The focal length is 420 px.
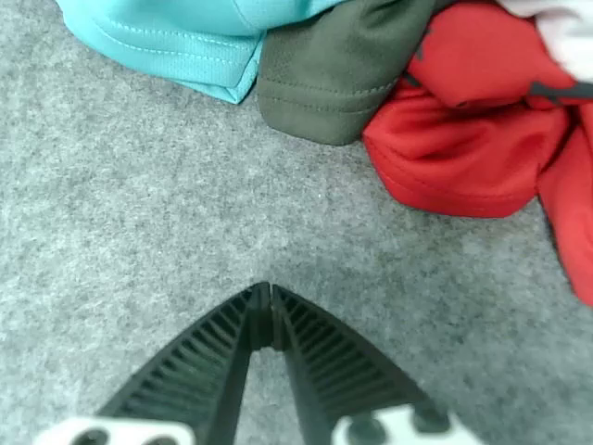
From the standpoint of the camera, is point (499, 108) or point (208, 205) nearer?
point (499, 108)

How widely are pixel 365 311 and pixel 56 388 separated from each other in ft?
0.36

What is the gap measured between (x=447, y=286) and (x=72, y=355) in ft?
0.44

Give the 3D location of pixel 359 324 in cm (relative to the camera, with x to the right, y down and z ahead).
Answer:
(2.2, 3.5, 14.5)

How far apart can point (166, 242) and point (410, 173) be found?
9.1 cm

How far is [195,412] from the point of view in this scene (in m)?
0.08

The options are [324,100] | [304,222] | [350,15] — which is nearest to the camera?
[350,15]

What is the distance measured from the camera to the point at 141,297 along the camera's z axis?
0.15 metres

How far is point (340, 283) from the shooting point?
149mm

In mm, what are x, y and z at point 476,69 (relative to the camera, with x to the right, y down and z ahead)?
(49, -42, 115)

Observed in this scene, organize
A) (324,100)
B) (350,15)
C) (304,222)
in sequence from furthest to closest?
(304,222) → (324,100) → (350,15)

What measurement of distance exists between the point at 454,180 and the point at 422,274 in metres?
0.04

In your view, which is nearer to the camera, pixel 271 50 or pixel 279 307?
pixel 279 307

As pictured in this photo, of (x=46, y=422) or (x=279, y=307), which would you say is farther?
(x=46, y=422)

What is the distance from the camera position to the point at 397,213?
15.4cm

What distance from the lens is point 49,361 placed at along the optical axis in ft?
0.48

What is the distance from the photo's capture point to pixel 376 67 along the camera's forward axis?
0.12 meters

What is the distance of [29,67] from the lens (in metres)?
0.17

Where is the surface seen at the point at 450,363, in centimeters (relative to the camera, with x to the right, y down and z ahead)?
(5.2, 4.7, 14.1)

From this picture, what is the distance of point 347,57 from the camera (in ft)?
0.40

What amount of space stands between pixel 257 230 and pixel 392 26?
0.08 m

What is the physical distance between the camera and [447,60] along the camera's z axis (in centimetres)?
11.6

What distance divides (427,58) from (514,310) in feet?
0.29
